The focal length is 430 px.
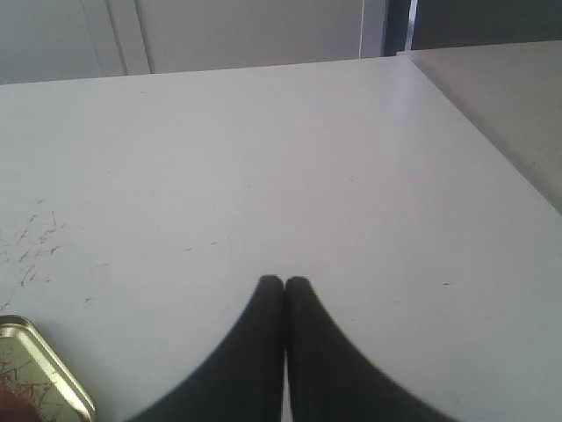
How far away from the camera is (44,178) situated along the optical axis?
0.448 metres

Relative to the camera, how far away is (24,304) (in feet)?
1.042

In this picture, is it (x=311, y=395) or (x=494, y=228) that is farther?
(x=494, y=228)

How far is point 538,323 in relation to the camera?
299 mm

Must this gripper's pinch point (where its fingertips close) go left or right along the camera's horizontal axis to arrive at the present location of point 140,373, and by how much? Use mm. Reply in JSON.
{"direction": "left", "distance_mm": 90}

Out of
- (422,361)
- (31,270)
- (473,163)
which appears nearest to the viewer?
(422,361)

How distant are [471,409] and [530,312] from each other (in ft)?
0.303

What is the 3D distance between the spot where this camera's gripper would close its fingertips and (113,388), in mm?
199

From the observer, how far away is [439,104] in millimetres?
569

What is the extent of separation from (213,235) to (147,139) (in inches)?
7.63

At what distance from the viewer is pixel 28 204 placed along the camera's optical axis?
0.414 meters

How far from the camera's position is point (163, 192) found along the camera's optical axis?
0.425 metres

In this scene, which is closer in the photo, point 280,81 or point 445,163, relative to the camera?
point 445,163

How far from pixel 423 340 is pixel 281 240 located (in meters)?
0.135

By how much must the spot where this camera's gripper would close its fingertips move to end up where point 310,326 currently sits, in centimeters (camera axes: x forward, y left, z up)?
(-3.2, -0.5, 0.6)

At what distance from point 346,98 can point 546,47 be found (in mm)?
407

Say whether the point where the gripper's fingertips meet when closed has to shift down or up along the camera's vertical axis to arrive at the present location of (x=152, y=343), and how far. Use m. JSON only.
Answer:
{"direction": "down", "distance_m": 0.068}

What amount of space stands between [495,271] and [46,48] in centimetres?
87.6

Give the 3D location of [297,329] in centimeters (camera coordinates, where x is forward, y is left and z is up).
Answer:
(8.8, -0.4, -2.8)

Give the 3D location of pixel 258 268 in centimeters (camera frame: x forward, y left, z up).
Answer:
(34.3, 1.7, -6.1)

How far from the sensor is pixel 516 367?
27.3 centimetres

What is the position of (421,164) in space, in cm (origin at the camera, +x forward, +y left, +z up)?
(45.7, -14.9, 2.8)

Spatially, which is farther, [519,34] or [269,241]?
[519,34]

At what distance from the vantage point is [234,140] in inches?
19.91

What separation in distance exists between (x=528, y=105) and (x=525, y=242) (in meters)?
0.282

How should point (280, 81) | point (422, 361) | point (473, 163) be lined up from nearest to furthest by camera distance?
1. point (422, 361)
2. point (473, 163)
3. point (280, 81)

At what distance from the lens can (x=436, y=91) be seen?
1.959ft
